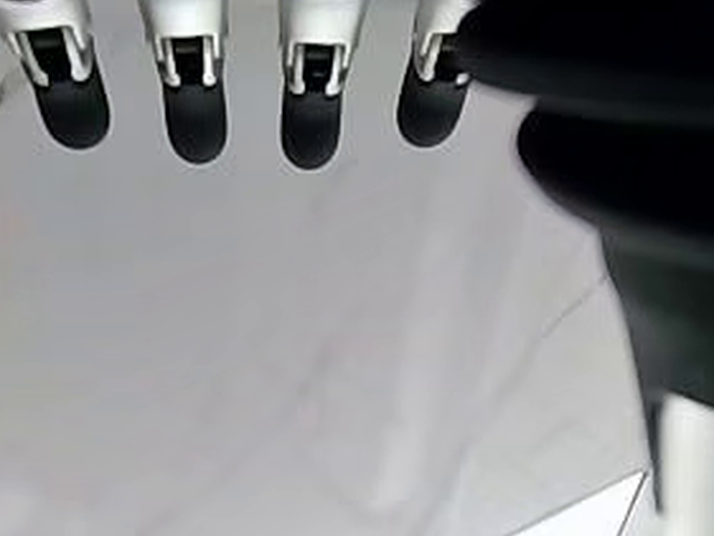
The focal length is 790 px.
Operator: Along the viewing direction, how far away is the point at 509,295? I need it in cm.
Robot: 100.4cm
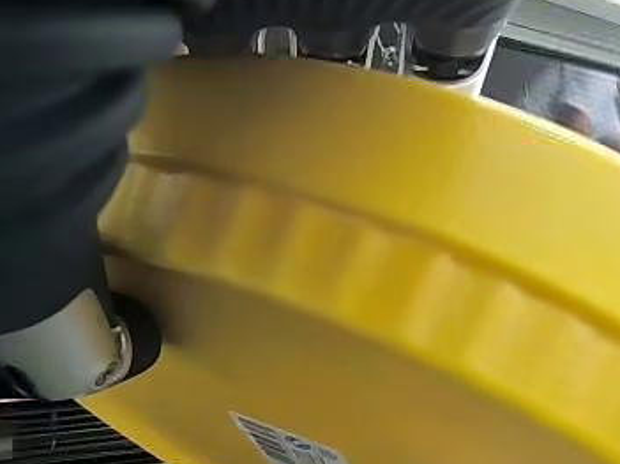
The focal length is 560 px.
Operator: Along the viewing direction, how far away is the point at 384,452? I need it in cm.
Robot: 12.1cm
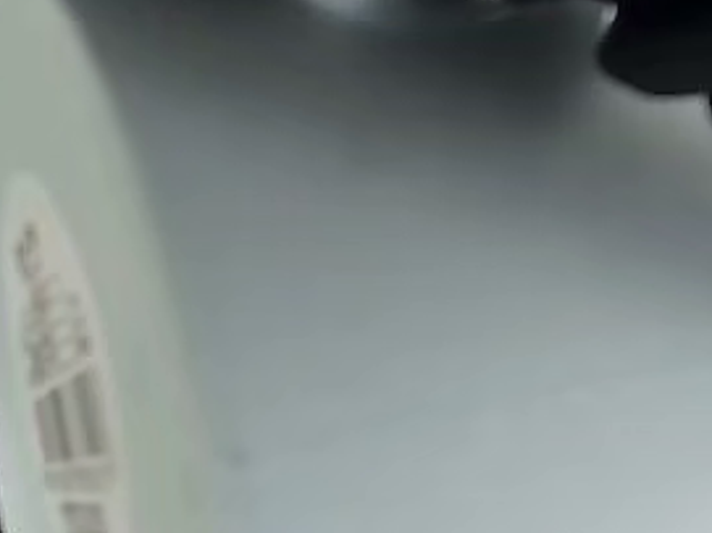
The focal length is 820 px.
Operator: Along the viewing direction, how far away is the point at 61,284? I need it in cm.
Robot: 8.5cm
